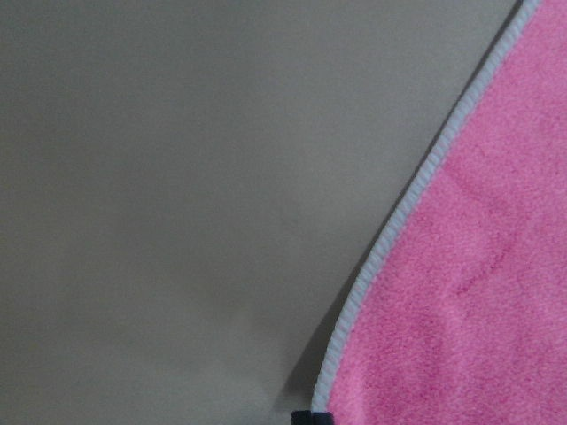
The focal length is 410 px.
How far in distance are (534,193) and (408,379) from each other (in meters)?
0.098

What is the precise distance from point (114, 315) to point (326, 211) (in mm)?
97

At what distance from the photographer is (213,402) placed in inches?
6.72

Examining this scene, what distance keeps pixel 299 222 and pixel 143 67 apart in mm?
90

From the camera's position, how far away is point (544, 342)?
7.10 inches

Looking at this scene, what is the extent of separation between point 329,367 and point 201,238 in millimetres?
76

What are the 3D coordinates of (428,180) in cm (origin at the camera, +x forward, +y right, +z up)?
(17.7, 6.2, 1.5)

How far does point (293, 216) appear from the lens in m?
0.173

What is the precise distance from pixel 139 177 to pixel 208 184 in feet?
0.091

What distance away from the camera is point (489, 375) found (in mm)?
178

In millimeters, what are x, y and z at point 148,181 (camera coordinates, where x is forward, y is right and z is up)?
(167, -55, 13)

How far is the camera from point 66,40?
0.164 meters

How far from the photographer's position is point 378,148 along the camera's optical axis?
176mm

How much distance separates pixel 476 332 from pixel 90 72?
0.194m

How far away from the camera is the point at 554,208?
18.1cm

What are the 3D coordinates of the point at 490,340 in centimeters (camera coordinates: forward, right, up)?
(17.8, 9.0, -5.5)

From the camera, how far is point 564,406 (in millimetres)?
179

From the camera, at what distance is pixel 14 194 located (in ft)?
0.534
